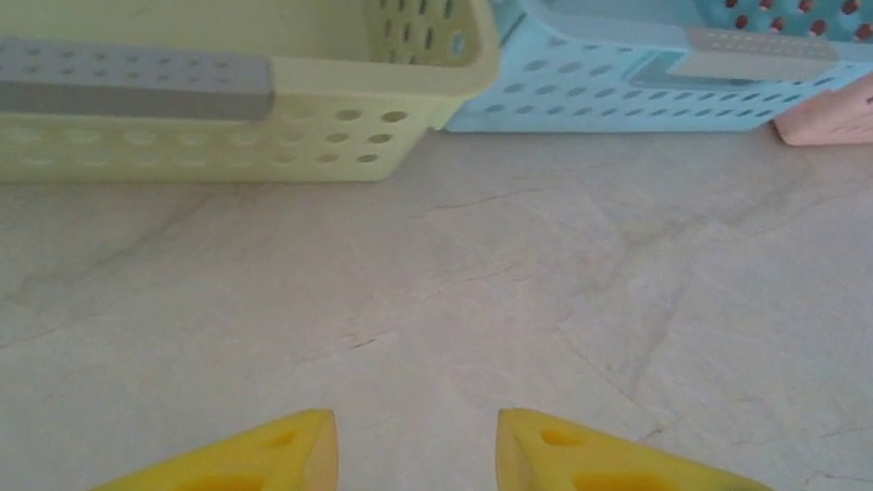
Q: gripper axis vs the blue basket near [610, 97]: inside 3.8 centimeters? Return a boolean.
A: False
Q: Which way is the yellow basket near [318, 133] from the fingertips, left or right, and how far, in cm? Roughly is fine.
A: 3 to the left
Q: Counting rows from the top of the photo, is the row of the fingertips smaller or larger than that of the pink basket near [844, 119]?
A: Larger
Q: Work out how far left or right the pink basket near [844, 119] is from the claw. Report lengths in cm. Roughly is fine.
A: 22 to the right
